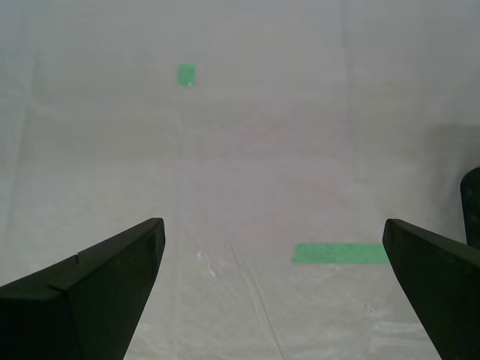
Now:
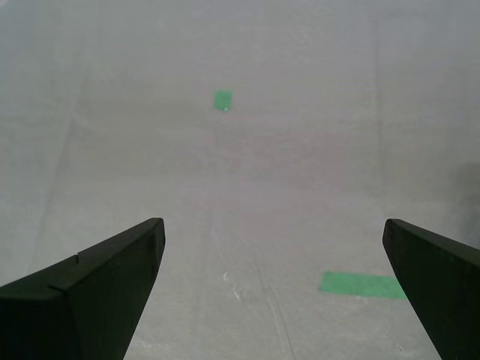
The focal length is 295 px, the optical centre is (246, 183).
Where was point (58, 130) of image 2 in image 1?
[15, 118]
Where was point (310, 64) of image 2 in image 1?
[275, 30]
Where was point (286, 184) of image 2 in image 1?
[255, 159]
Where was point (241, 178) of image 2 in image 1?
[210, 155]
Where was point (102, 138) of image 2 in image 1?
[63, 123]
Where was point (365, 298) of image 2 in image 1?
[337, 266]
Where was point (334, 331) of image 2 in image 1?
[308, 299]
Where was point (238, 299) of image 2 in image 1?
[214, 276]
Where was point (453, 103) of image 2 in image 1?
[424, 63]
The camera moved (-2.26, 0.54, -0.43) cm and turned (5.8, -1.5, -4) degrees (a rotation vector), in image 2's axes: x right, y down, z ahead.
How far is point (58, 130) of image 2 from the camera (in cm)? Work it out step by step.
Same point in image 1: (15, 118)
Lens distortion: small
With the camera's turn undone = (15, 118) rotated by (-5.8, 1.5, 4) degrees = (35, 135)
Shift in x = 35 - 58 = -23 px
Pixels from centre = 35 - 246 = -211 px
Depth = (focal length × move right - pixels from centre × move ahead) / shift = (295 × (-2.26) - (-211) × (-0.43)) / (-23) = (-666.7 - 90.73) / (-23) = -757.43 / (-23) = 32.9 cm
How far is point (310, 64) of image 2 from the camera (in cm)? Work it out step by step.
Same point in image 1: (275, 30)
Lens distortion: small
With the camera's turn undone = (275, 30) rotated by (-5.8, 1.5, 4) degrees = (291, 68)
Shift in x = 291 - 310 = -19 px
Pixels from centre = 291 - 246 = 45 px
Depth = (focal length × move right - pixels from centre × move ahead) / shift = (295 × (-2.26) - 45 × (-0.43)) / (-19) = (-666.7 - (-19.35)) / (-19) = -647.35 / (-19) = 34.1 cm
